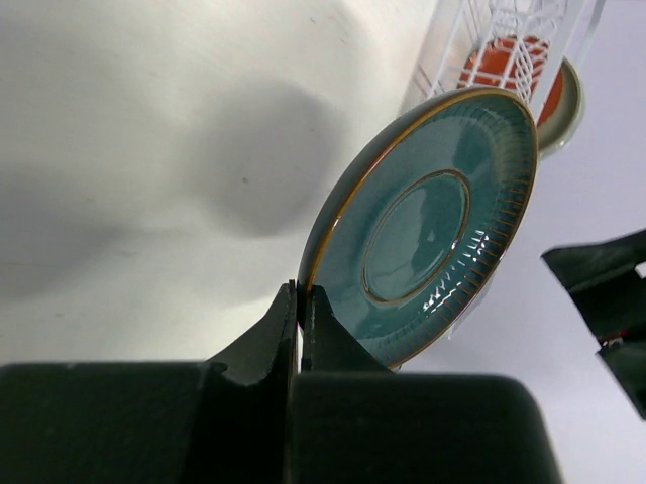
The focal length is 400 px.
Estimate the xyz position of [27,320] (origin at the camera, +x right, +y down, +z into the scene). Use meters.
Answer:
(-0.111, 0.029, 0.148)

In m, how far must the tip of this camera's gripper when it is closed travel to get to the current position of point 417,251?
0.069

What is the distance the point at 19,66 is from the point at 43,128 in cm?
1.9

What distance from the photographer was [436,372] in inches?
31.51

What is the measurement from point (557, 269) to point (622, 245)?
0.156 ft

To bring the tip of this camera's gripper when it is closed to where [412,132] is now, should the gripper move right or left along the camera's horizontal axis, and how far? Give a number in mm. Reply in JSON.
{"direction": "right", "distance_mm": 36}

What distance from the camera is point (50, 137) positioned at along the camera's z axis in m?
0.131

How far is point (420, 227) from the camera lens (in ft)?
0.599

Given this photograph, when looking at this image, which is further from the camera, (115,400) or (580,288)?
(580,288)

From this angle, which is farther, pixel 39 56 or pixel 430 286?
pixel 430 286

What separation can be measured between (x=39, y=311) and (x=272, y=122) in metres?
0.144

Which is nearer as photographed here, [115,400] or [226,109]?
[115,400]

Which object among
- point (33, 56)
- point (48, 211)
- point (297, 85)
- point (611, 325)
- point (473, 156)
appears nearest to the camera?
point (33, 56)

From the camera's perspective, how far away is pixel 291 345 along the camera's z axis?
89mm

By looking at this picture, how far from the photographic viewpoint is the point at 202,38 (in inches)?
6.52

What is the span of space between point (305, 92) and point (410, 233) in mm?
116

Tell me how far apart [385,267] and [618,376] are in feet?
0.556

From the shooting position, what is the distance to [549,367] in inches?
28.56

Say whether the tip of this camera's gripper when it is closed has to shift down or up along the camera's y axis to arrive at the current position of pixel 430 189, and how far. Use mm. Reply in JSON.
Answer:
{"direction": "up", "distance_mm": 42}

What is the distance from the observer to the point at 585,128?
678 mm

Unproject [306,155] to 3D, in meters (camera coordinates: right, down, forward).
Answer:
(-0.010, -0.059, 0.265)

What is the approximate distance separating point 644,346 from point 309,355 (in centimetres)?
22.9

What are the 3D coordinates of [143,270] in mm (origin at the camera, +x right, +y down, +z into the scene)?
(-84, 12, 185)

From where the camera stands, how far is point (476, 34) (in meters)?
0.473

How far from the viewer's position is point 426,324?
21.9 centimetres

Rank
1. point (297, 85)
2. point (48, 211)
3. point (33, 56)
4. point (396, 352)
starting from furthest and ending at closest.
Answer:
point (297, 85), point (396, 352), point (48, 211), point (33, 56)

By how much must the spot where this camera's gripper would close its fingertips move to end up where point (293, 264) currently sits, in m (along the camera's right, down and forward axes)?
(-0.016, -0.002, 0.155)
